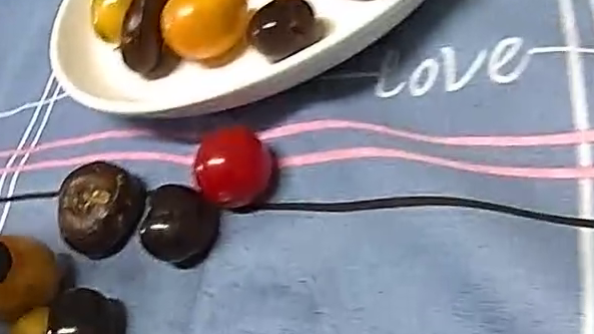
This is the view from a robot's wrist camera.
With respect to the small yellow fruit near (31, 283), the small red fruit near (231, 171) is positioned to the right in the frame.
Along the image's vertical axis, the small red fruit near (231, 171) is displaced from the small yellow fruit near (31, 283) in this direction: up.
